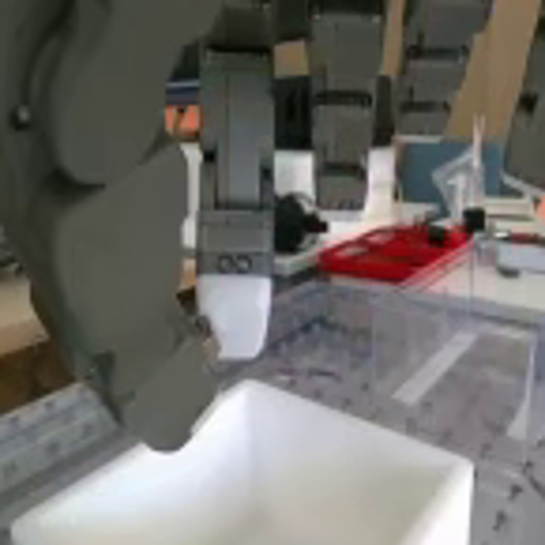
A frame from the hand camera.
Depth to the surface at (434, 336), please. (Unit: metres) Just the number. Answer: 0.317
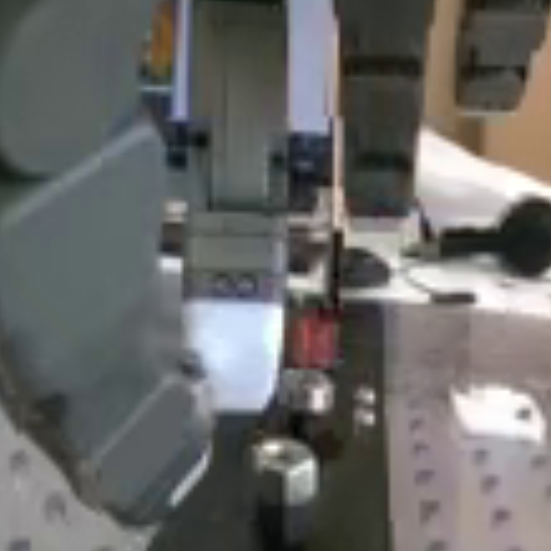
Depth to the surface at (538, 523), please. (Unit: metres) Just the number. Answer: 0.233
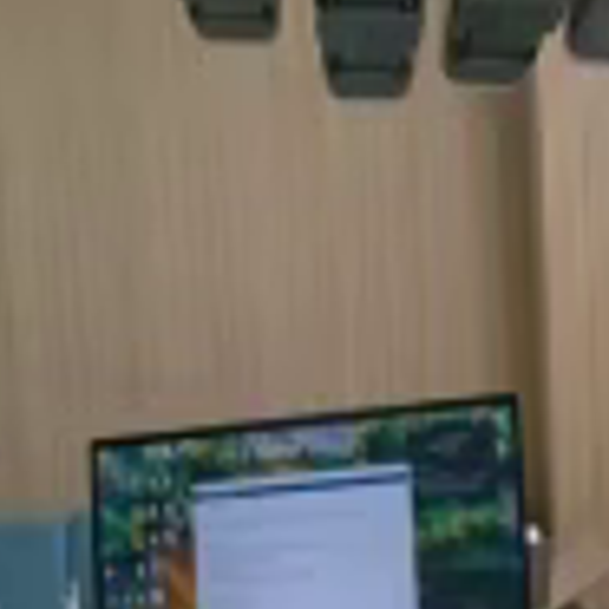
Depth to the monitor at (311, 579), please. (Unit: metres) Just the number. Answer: 1.097
